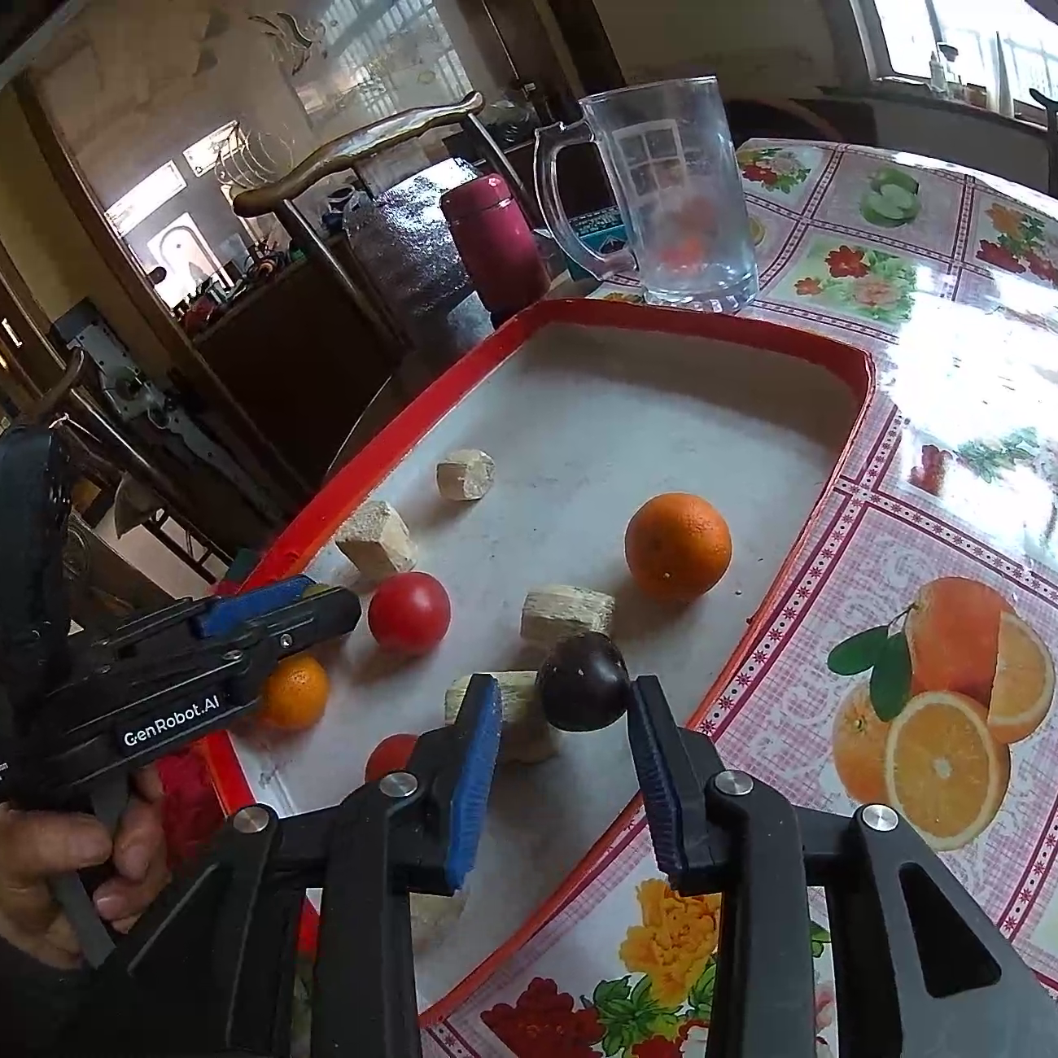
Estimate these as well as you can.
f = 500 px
### To pick up the orange @ column 675, row 541, how wide is it across (meters)?
0.034 meters

### How broad is the dark round fruit @ column 585, row 692 (meters)?
0.024 meters

### The dark round fruit @ column 585, row 692 or the orange @ column 675, row 541: which one is nearer the camera?
the dark round fruit

